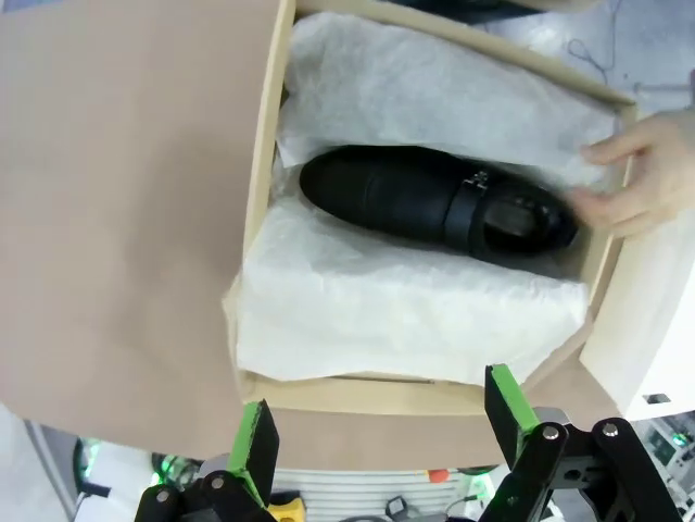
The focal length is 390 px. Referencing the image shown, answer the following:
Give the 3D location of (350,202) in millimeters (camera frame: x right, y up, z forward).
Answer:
(-4, 64, 313)

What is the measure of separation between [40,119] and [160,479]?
633 millimetres

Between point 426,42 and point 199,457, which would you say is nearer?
point 426,42

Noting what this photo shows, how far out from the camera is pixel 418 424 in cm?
53.4

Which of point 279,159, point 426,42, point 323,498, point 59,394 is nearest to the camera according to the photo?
point 426,42

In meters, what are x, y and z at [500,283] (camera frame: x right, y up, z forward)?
(0.112, -0.001, 0.289)

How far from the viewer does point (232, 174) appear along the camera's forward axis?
1.232 feet

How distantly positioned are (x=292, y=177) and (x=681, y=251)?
1.512 feet

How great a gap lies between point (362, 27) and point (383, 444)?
51.8cm

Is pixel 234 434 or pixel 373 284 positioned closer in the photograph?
pixel 373 284

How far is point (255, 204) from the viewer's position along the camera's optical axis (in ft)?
0.939

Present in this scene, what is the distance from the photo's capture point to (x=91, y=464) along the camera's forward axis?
54.7cm

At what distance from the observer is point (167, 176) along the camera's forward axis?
366mm

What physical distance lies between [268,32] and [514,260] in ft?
1.035

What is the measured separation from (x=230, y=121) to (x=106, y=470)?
61.3 cm

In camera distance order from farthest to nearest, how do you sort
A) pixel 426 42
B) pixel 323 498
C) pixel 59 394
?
pixel 323 498 → pixel 59 394 → pixel 426 42

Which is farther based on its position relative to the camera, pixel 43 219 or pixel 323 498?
pixel 323 498

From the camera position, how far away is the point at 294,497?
73.5cm

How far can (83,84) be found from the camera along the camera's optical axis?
1.020ft

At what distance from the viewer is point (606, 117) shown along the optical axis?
0.989 ft

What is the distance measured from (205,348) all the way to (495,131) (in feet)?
1.286

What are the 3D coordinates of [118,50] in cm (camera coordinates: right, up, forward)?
(-24.6, 24.0, 30.5)

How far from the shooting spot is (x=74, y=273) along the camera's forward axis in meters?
0.390
